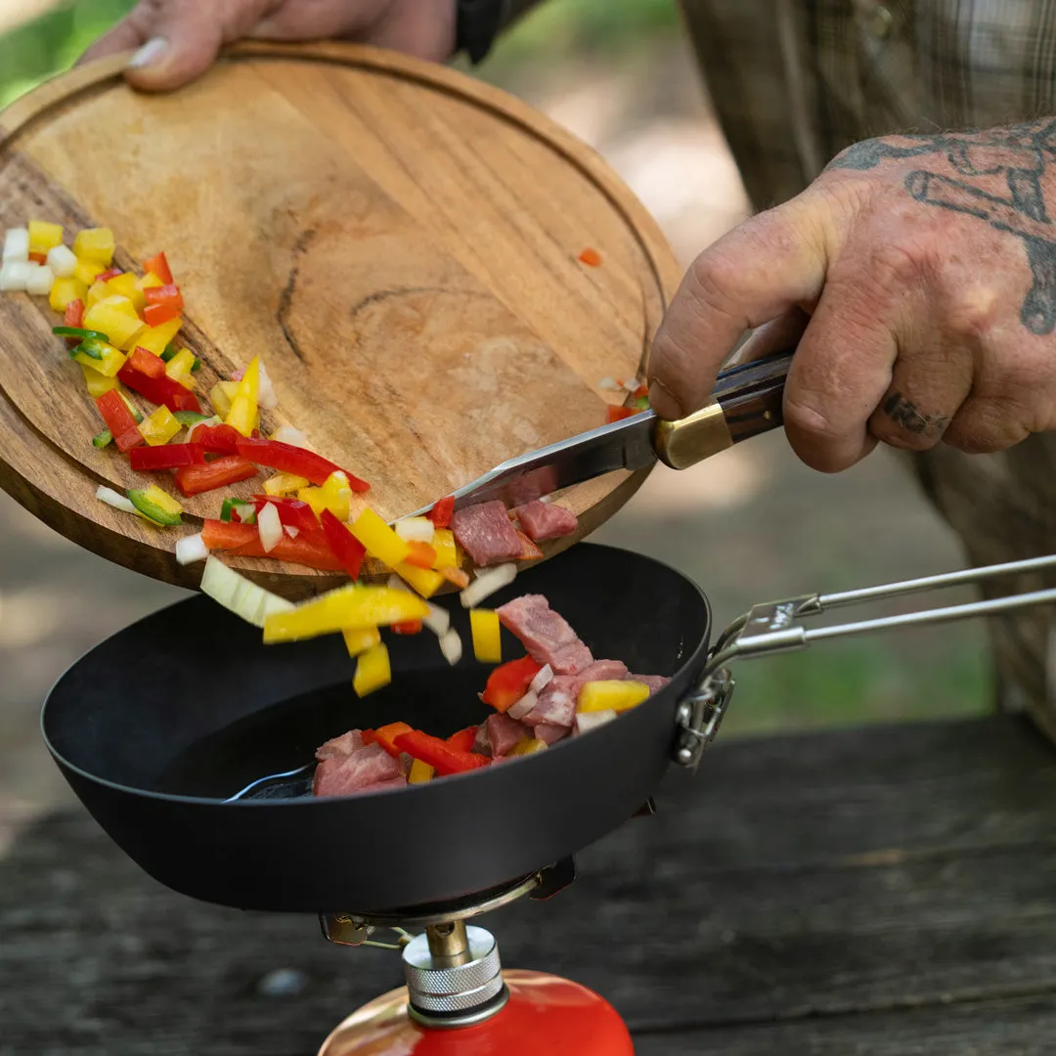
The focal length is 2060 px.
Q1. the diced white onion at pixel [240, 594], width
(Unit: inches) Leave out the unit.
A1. 0.4

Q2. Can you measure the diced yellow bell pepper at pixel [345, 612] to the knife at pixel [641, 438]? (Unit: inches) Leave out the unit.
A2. 4.1

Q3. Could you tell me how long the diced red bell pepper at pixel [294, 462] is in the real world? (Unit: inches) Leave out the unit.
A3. 1.6

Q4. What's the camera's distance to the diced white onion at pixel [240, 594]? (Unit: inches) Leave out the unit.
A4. 23.7

